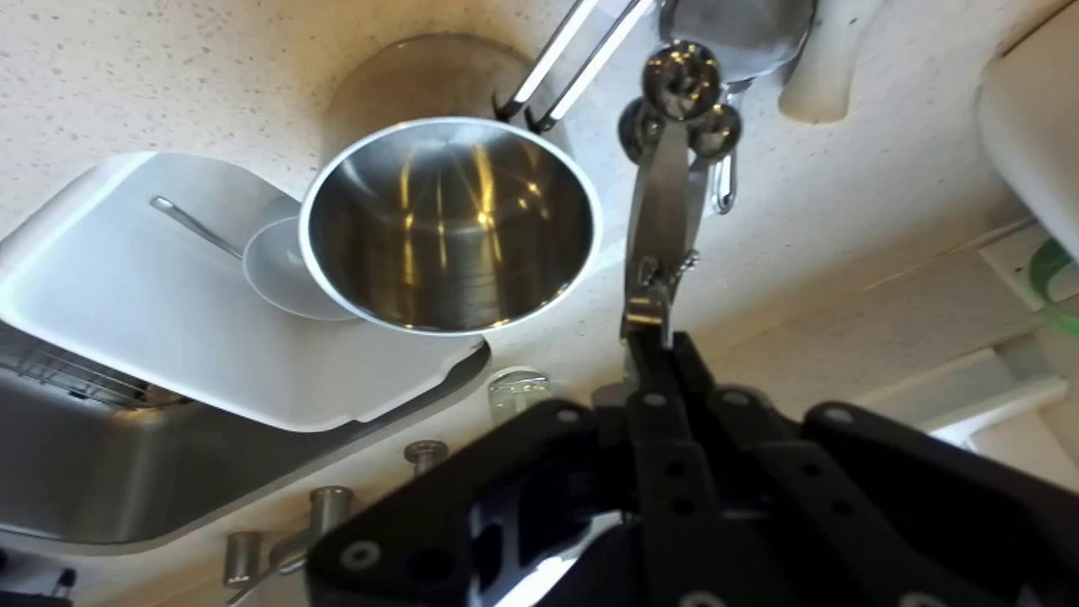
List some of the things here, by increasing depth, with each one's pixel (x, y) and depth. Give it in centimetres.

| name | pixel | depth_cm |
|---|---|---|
| white plastic handle | [818, 90] | 39.8 |
| white container | [1028, 123] | 42.1 |
| stainless steel pot | [426, 212] | 45.1 |
| white container | [98, 273] | 59.9 |
| metal wire rack | [24, 355] | 81.3 |
| metal sink | [91, 453] | 88.0 |

